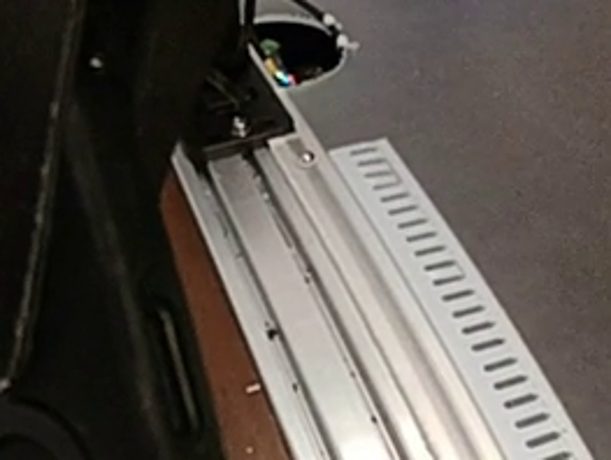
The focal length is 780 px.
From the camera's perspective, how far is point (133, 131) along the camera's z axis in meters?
0.113

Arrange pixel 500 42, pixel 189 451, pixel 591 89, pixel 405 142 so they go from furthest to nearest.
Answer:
pixel 500 42, pixel 591 89, pixel 405 142, pixel 189 451

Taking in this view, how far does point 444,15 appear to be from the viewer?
23.71 inches

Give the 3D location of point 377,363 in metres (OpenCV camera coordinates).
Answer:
(0.035, 0.063, 0.369)

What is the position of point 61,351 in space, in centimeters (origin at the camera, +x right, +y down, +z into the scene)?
(-3.4, 1.6, 10.3)

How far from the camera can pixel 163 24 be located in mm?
117

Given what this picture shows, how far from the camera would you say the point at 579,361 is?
1.211ft

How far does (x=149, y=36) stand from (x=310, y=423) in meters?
0.260

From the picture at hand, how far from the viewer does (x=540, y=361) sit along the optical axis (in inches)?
14.49

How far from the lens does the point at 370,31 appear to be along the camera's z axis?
0.583 m

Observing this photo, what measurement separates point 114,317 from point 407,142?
40.4 centimetres

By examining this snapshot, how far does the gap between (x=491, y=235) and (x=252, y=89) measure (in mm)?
184

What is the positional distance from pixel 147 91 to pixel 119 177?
0.057 ft

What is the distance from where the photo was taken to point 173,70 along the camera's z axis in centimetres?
12.0

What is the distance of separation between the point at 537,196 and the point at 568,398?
5.50 inches

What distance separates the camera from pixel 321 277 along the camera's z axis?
408mm

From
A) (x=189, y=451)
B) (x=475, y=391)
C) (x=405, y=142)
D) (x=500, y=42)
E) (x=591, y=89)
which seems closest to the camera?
(x=189, y=451)

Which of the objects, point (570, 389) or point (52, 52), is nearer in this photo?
point (52, 52)

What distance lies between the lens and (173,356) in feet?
0.317

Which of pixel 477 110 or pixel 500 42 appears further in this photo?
pixel 500 42

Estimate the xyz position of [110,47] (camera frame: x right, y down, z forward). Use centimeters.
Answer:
(-2.9, -2.9, 11.6)

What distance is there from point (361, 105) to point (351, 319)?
0.179 meters

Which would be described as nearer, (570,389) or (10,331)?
(10,331)
